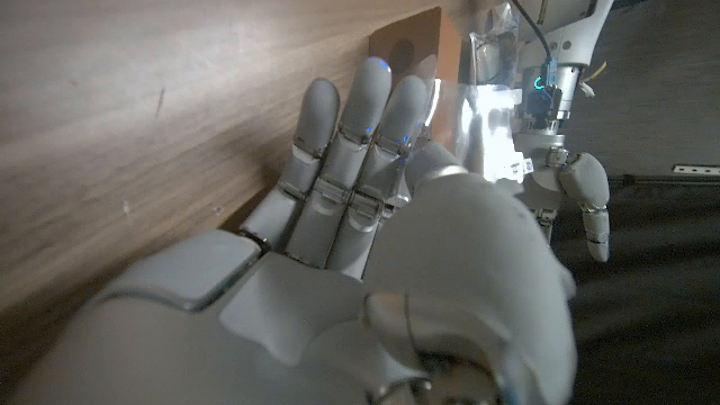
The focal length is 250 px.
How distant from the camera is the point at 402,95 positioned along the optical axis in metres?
0.092

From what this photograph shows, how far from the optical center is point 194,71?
0.101 meters

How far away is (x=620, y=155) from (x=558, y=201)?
1.717 m

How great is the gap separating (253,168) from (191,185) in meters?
0.028

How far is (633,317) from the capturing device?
53.8 cm

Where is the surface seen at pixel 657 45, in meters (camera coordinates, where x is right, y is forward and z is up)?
(1.523, 1.300, 0.796)

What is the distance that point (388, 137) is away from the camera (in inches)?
3.86

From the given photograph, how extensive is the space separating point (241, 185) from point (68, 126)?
0.056 m

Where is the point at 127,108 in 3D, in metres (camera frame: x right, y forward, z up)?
(-0.083, 0.087, 0.033)

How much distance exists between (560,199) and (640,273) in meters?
0.505

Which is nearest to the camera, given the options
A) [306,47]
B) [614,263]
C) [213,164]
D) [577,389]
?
[213,164]

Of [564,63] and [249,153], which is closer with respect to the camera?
[249,153]

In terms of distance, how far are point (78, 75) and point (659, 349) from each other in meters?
0.830

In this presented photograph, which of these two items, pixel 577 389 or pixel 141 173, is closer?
pixel 141 173

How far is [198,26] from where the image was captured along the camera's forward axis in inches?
3.94

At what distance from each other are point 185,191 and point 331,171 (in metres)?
0.062

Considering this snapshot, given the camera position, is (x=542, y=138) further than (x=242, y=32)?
Yes

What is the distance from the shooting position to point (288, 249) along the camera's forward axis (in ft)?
0.314

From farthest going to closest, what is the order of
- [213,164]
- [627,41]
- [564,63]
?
[627,41] > [564,63] > [213,164]

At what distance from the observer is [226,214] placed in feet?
0.387

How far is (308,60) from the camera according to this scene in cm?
14.3

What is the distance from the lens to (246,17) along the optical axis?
11.4cm

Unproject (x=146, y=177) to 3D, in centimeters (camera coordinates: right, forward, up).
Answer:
(-8.2, 9.4, 1.2)
